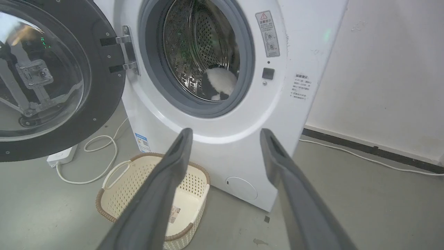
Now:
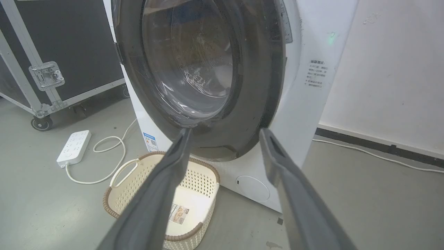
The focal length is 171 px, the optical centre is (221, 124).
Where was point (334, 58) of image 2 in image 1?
[317, 74]
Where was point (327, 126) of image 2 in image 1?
[314, 127]
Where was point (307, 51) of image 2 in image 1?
[292, 66]
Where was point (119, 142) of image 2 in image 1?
[110, 141]
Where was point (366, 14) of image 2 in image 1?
[353, 22]
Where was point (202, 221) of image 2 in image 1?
[193, 221]
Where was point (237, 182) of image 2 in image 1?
[227, 182]
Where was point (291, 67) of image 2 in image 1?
[278, 79]
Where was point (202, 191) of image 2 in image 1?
[193, 190]
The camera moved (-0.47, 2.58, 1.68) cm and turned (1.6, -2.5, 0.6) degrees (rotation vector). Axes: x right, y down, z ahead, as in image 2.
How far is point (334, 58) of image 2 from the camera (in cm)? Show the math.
Same point in image 1: (317, 74)
Lens distortion: small
Without the rotation = (317, 74) rotated by (-1.6, 2.5, -0.6) degrees = (326, 77)
Disparity in y = 77 - 58 = 19 px
Pixels from centre = 77 - 124 = -47 px
Depth = (focal length · move down - pixels from centre · move ahead) / disparity = (171 · 2.58 - (-47) · 1.68) / 19 = (441.18 - (-78.96)) / 19 = 520.14 / 19 = 27.4 cm
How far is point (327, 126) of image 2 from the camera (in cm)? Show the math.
Same point in image 1: (314, 127)
Lens distortion: small
Without the rotation = (314, 127) rotated by (-1.6, 2.5, -0.6) degrees = (324, 131)
Disparity in y = 131 - 126 = 5 px, too small to triangulate
Estimated depth ≈ 85.3 cm
